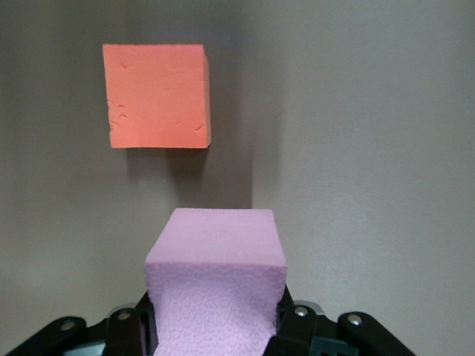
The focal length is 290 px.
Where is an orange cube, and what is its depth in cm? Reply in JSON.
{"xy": [157, 83], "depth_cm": 17.8}
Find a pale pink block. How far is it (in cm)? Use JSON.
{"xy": [217, 268], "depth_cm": 12.0}
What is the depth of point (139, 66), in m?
0.177
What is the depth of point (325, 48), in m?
0.220
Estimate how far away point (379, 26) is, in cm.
21.3
